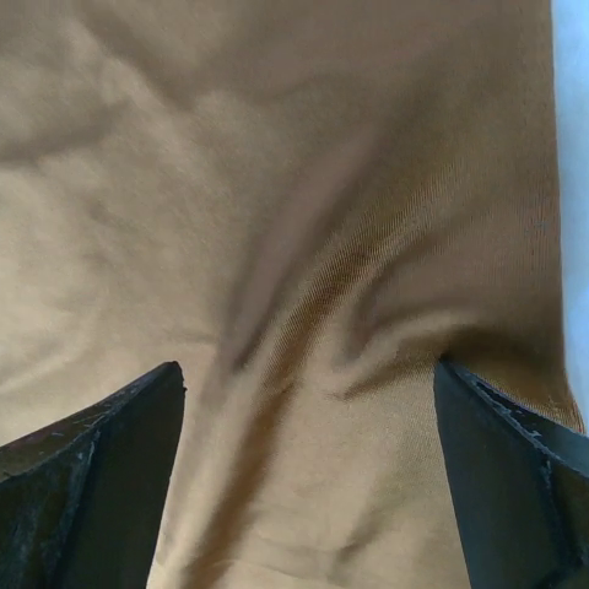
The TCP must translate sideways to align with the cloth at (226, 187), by 2.2 cm left.
